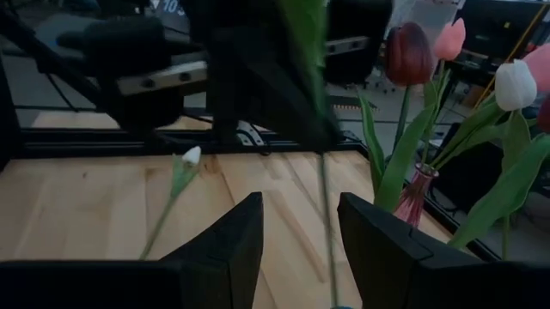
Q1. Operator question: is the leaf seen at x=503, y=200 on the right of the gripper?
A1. yes

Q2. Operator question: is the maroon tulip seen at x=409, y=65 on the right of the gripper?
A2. yes

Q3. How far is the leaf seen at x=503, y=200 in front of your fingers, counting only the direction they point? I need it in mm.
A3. 68

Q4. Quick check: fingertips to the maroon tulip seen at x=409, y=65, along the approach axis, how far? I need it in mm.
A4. 105

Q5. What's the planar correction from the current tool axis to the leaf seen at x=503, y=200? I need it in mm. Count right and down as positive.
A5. 141, 38

